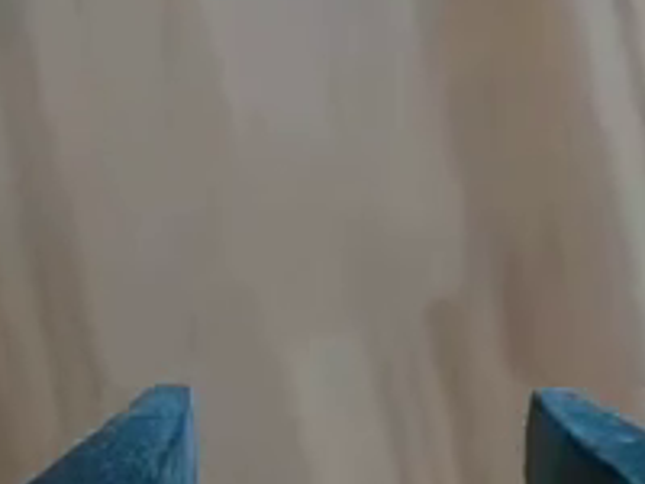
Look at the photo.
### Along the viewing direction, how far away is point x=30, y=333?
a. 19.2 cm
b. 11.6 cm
a.

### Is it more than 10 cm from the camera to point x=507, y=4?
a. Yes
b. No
a.

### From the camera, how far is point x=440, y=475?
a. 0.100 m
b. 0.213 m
b.

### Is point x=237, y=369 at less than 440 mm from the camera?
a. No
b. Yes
b.

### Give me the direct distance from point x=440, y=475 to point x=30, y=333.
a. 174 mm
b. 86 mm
b.

